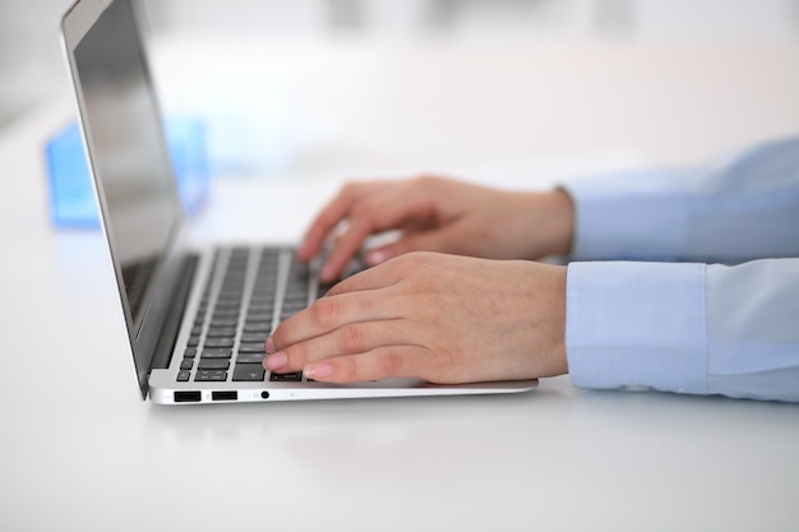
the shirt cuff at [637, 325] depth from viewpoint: 81.5 cm
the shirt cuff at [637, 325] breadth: 7.1 cm
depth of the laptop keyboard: 90.6 cm
